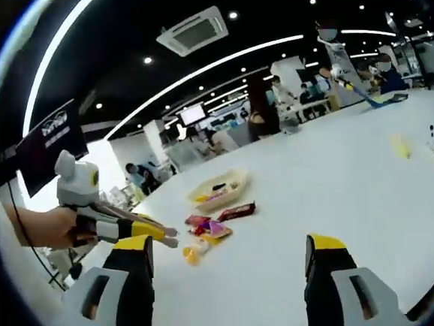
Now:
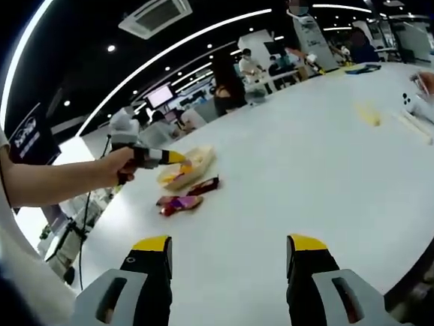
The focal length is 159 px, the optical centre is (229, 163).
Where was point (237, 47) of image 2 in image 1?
[270, 73]
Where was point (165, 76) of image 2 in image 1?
[198, 96]
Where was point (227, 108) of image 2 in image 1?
[260, 134]
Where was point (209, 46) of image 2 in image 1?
[243, 69]
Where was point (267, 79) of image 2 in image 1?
[299, 108]
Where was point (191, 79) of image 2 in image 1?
[223, 101]
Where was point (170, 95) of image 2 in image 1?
[202, 115]
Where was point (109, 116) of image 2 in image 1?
[139, 126]
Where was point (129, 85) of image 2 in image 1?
[162, 99]
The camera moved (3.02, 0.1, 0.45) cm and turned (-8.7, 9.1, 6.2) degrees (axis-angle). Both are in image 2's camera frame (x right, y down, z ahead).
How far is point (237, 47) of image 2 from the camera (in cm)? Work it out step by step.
Same point in image 1: (270, 73)
Lens distortion: too large to triangulate
Depth by eye ~ 495.2 cm
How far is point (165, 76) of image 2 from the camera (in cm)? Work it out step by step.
Same point in image 1: (198, 96)
Lens distortion: too large to triangulate
Depth by eye ~ 445.6 cm
